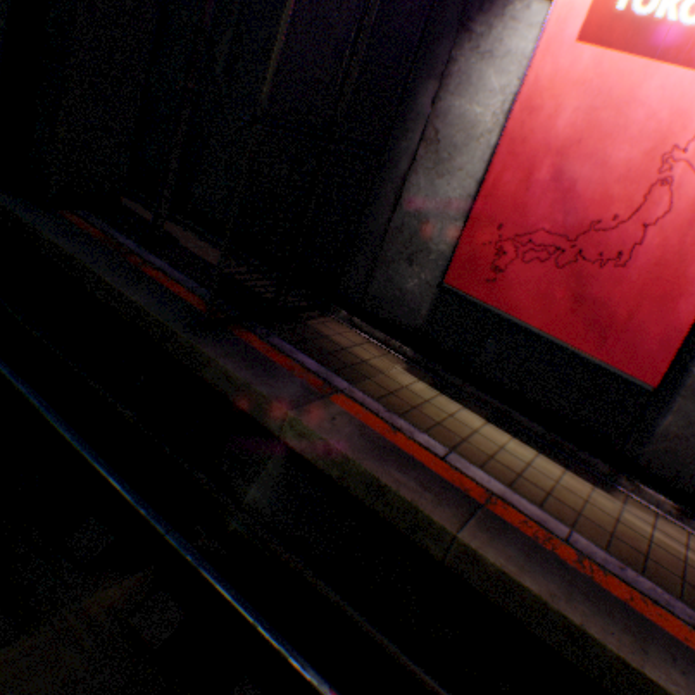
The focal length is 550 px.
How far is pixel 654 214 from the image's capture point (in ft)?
17.3

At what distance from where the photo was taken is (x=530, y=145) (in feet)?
19.2

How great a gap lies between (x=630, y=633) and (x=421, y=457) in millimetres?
2255

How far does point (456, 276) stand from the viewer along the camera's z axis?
662cm

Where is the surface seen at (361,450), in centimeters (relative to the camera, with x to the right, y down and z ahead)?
(15, 99, 544)

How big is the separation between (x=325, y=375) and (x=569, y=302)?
2905mm

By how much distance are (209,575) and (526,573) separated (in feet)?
8.54

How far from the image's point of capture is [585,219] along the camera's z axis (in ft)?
18.6

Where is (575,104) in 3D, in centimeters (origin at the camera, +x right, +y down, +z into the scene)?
(241, -257, 553)

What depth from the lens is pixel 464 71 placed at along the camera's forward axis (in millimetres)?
6798

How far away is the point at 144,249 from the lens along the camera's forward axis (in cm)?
840

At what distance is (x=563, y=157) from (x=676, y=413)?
3128 millimetres

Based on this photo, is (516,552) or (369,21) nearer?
(516,552)

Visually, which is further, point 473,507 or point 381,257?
point 381,257

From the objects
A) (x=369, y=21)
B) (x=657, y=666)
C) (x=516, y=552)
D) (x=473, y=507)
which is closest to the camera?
(x=657, y=666)

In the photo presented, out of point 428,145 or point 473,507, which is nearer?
point 473,507

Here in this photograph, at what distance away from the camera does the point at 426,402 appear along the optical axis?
268 inches

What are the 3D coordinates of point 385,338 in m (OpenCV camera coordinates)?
(0.57, -0.14, 7.98)

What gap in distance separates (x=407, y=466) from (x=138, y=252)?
524cm

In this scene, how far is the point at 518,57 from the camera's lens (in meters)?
6.40

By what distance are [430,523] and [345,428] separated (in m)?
1.30

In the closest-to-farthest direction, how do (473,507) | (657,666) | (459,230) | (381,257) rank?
(657,666)
(473,507)
(459,230)
(381,257)

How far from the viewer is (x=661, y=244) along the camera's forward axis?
5293 mm
